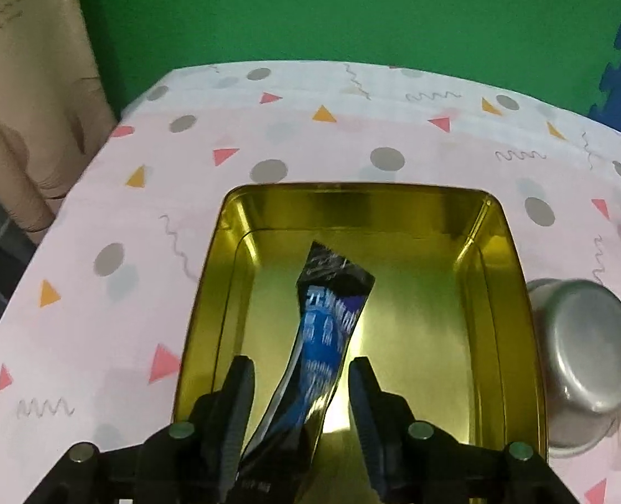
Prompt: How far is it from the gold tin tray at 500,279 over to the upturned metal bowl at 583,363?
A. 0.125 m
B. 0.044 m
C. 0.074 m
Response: C

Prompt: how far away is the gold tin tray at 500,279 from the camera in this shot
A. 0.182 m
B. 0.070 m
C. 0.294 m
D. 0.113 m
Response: A

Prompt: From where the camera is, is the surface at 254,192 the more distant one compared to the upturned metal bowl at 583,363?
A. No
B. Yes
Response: B

